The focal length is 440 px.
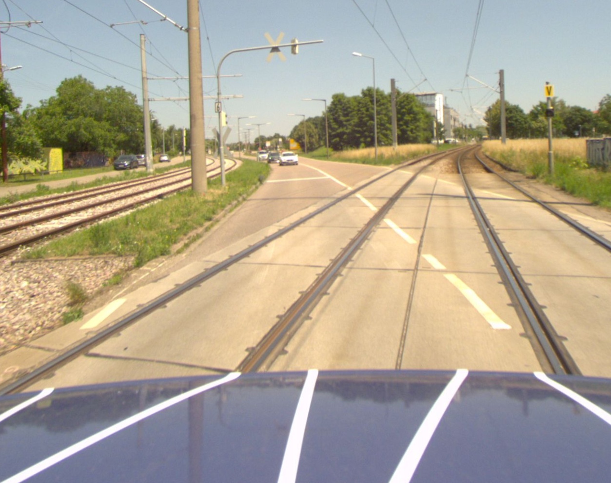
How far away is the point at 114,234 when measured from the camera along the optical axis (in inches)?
306

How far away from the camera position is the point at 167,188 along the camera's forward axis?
2184 cm

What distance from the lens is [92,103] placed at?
60.8 metres

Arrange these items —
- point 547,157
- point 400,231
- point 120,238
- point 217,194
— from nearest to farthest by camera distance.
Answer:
1. point 120,238
2. point 400,231
3. point 217,194
4. point 547,157

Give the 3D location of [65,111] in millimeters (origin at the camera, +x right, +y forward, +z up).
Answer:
(-33351, 59870, 18077)

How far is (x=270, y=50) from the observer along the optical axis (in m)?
16.2

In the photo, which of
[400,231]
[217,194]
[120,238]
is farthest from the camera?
[217,194]

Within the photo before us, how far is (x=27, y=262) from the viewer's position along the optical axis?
686 centimetres

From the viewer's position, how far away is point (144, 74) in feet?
108

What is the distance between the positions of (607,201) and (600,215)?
2.75 ft

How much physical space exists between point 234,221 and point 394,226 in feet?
11.7

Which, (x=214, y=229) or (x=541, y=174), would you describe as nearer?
(x=214, y=229)

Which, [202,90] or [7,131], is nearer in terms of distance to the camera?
[202,90]

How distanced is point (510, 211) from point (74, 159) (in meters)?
70.2

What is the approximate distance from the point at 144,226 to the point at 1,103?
77.6 feet

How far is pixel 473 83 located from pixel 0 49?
34.9 meters

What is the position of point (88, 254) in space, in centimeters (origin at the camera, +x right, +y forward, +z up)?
(-340, 723, -16)

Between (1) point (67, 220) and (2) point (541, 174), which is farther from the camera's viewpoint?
(2) point (541, 174)

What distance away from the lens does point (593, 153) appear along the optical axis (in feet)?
52.5

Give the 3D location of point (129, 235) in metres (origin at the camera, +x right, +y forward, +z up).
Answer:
(-3.15, 8.18, 0.14)

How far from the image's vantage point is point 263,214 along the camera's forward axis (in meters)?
11.0

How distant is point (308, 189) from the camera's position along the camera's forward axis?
1650 centimetres

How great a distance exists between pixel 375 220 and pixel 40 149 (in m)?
29.4
